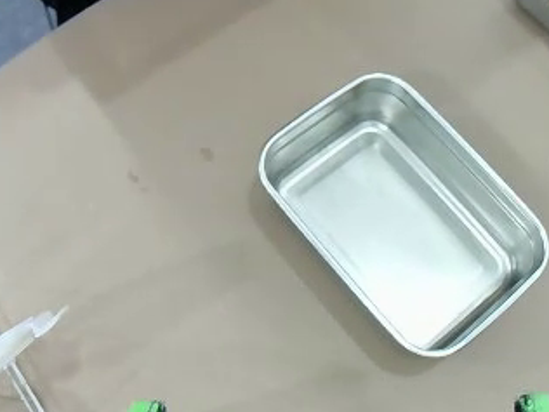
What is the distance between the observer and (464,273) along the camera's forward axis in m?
0.437

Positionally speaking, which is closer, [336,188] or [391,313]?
[391,313]

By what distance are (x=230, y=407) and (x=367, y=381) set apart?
0.095m

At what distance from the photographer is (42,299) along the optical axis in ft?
1.437

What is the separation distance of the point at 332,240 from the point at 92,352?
0.617 ft

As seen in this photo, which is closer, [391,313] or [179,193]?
[391,313]

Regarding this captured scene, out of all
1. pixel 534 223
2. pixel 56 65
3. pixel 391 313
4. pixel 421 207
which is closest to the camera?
pixel 534 223

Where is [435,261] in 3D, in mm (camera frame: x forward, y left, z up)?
(440, -115, -40)

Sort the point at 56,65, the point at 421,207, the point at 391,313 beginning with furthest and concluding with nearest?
1. the point at 56,65
2. the point at 421,207
3. the point at 391,313

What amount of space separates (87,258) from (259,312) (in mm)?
133

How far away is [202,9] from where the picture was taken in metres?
0.528

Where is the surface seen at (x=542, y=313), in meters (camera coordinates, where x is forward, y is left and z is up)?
(0.424, -0.194, -0.078)

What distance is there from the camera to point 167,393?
1.353 ft

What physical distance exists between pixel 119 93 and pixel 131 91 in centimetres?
1.0

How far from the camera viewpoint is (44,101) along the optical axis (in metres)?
0.499

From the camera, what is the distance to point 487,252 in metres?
0.442

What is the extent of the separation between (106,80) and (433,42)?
0.901 feet

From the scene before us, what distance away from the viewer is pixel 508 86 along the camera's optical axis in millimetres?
495

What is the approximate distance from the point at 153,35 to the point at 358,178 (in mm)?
214

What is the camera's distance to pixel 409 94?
0.433 meters

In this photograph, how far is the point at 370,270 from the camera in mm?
440

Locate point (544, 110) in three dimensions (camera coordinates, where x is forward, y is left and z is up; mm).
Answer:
(485, -222, 81)

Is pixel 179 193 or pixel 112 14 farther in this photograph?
pixel 112 14
